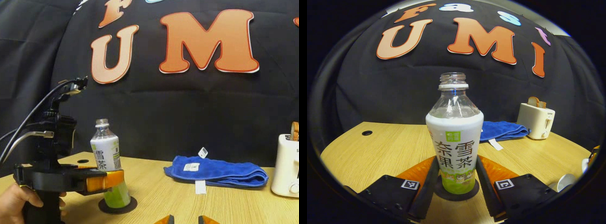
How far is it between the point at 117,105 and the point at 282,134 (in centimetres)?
66.5

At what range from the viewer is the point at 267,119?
1.554 ft

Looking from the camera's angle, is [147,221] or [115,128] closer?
[147,221]

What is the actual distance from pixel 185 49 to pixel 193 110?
264mm

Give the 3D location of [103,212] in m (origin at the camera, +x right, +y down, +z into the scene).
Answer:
(-0.112, 0.234, 0.305)

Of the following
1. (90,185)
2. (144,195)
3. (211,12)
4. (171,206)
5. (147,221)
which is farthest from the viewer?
(211,12)

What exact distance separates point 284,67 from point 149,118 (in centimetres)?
55.2

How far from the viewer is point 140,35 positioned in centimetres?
71.1

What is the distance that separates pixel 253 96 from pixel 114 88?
57.2 cm

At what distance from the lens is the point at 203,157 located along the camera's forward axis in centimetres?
59.6

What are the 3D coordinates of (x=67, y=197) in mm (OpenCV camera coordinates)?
(-232, 238, 373)

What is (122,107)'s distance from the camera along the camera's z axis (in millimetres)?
758

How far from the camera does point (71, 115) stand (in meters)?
0.938

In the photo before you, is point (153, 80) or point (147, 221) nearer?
point (147, 221)

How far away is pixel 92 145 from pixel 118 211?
0.544 feet

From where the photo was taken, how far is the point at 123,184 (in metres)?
0.338

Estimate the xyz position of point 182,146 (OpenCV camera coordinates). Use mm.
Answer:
(126, 148, 638)

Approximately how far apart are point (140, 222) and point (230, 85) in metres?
0.527

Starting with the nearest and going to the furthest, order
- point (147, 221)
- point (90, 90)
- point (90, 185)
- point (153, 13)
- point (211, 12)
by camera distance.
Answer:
1. point (90, 185)
2. point (147, 221)
3. point (211, 12)
4. point (153, 13)
5. point (90, 90)

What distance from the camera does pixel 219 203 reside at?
0.312m

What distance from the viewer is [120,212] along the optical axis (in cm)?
29.9

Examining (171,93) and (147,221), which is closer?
(147,221)

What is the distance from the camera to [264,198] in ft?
0.969
